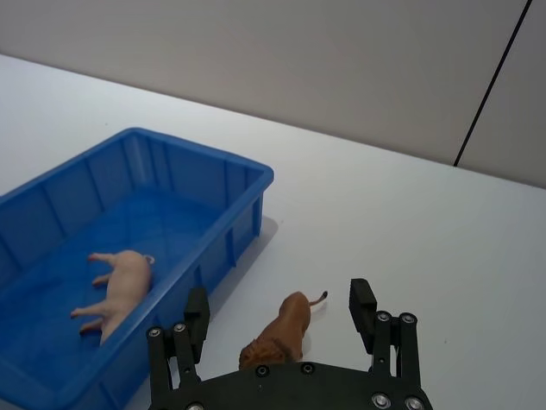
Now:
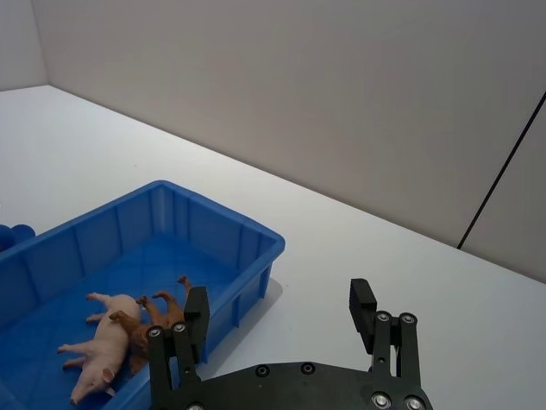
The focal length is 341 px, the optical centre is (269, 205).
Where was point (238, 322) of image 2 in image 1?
[235, 262]
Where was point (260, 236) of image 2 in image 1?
[246, 170]
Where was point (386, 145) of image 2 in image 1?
[370, 65]
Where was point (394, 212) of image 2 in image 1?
[385, 138]
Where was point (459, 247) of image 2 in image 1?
[455, 164]
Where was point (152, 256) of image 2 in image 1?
[136, 210]
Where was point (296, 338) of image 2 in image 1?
[296, 270]
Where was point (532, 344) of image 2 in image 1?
[536, 246]
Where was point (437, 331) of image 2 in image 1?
[441, 245]
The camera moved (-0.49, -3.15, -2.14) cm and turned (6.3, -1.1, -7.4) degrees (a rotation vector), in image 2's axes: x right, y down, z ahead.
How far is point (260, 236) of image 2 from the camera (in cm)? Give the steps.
Match in image 1: (246, 170)
Lens distortion: small
With the camera's turn undone = (246, 170) rotated by (-6.3, 1.1, 7.4) degrees = (255, 205)
Parallax in y = 205 − 236 = -31 px
Pixels from centre = 205 − 205 = 0 px
Depth = (focal length × move down − pixels from centre × move ahead) ÷ parallax = (341 × (-3.15) − 0 × (-2.14)) ÷ (-31) = (-1074.15 − 0) ÷ (-31) = -1074.15 ÷ (-31) = 34.7 cm
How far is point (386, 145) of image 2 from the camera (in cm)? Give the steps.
Match in image 1: (370, 65)
Lens distortion: small
With the camera's turn undone = (370, 65) rotated by (-6.3, 1.1, 7.4) degrees = (388, 120)
Parallax in y = 120 − 145 = -25 px
Pixels from centre = 120 − 205 = -85 px
Depth = (focal length × move down − pixels from centre × move ahead) ÷ parallax = (341 × (-3.15) − (-85) × (-2.14)) ÷ (-25) = (-1074.15 − 181.9) ÷ (-25) = -1256.05 ÷ (-25) = 50.2 cm
